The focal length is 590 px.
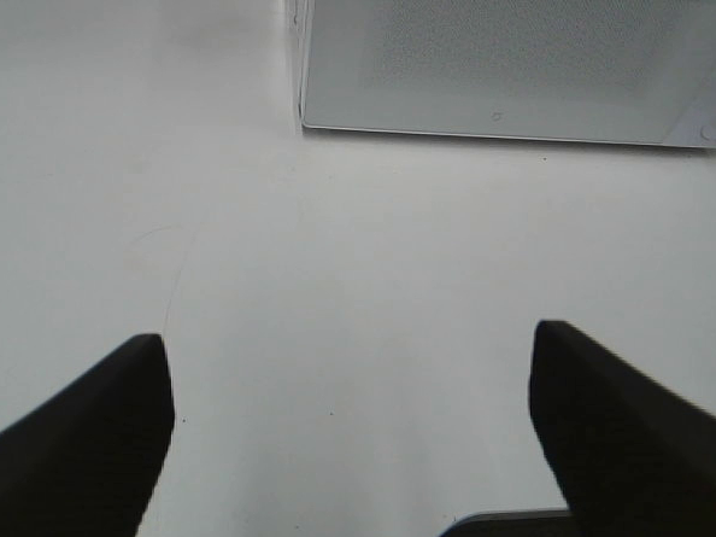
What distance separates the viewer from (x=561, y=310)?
0.443m

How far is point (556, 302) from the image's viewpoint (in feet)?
1.466

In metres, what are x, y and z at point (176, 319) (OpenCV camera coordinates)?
(-0.123, 0.034, 0.406)

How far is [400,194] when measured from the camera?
0.498m

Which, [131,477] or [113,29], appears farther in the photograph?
[113,29]

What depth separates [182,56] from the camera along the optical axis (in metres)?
0.585

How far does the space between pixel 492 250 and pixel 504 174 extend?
91 mm

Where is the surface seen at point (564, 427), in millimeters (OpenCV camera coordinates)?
(37, 28, 109)

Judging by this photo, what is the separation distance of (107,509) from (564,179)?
503mm

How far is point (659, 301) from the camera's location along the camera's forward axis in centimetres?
45.8

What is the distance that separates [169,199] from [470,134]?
10.53 inches

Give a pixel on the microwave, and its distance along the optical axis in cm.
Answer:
(499, 50), 46.5 cm

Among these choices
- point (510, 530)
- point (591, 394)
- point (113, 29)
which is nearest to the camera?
point (591, 394)

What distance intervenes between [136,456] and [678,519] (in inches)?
3.26

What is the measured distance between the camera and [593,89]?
19.81 inches

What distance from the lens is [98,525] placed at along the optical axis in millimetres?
92

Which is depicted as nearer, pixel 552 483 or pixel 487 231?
pixel 552 483

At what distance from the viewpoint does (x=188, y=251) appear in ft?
1.447
